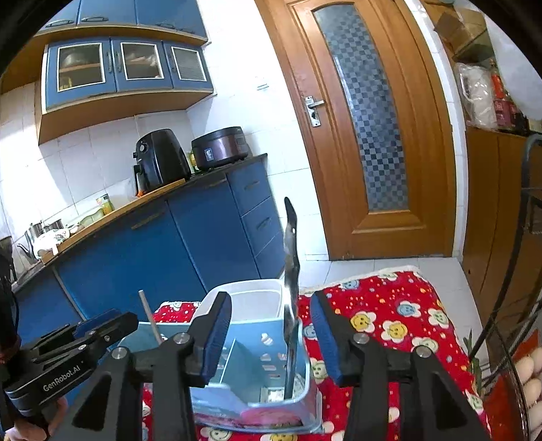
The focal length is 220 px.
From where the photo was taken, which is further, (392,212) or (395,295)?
(392,212)

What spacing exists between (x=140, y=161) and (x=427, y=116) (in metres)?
1.465

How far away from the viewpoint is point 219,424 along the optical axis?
15.6 cm

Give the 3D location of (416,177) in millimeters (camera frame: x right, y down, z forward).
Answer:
(800, -255, 1010)

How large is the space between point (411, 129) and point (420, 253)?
2.477ft

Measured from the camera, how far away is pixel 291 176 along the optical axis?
135.3 centimetres

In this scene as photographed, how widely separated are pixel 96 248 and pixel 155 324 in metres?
0.475

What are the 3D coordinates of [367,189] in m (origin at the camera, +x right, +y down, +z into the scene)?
(0.550, -0.187, 1.169)

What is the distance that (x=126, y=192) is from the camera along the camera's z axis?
3.338 feet

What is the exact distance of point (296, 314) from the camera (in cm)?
15.0

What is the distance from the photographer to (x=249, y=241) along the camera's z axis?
1.174 metres

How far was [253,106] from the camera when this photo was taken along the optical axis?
1252mm

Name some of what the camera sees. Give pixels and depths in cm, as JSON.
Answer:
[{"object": "metal spoon", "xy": [291, 265], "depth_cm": 15.0}, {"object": "holder", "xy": [255, 336], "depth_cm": 17.4}]

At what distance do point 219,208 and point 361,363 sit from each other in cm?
96.6

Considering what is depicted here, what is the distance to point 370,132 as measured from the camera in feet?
3.399

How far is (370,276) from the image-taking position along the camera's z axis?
1.159 ft

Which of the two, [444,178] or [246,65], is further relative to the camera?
[246,65]

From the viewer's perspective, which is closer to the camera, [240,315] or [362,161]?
[240,315]
